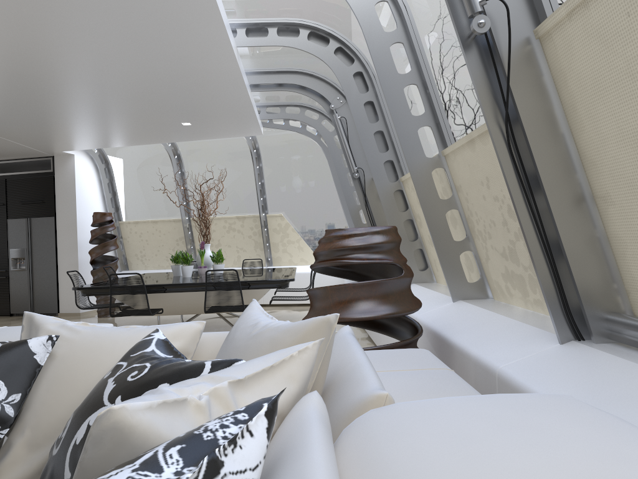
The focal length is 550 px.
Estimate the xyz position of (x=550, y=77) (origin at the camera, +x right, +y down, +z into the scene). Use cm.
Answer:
(88, -62, 210)

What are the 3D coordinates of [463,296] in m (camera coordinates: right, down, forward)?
(0.98, 0.38, 3.72)

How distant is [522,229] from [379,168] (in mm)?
3137

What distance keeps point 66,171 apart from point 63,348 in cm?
922

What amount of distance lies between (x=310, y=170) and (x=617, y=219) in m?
8.28

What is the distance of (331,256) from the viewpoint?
2.90m

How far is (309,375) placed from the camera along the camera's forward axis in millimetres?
1168

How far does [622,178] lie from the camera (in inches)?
73.0

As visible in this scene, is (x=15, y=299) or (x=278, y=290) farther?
(x=15, y=299)

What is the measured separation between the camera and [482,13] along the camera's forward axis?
218 cm

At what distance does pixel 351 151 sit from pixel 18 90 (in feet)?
12.2

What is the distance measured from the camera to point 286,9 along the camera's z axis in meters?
4.94

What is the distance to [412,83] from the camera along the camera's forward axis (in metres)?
3.72

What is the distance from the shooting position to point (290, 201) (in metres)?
10.3

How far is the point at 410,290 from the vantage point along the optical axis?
2.99 m

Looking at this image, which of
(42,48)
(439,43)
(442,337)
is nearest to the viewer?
(442,337)

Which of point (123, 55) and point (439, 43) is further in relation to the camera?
point (123, 55)

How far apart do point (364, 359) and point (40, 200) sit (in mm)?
10137

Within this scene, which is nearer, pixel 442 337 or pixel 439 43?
pixel 442 337

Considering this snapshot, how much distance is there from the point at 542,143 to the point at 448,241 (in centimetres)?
166

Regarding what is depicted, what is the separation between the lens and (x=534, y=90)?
2.10 metres

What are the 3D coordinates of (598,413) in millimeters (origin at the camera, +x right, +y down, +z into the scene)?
(480, 298, 949)

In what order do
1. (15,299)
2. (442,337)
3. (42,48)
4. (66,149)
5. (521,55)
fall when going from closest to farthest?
(521,55) → (442,337) → (42,48) → (66,149) → (15,299)
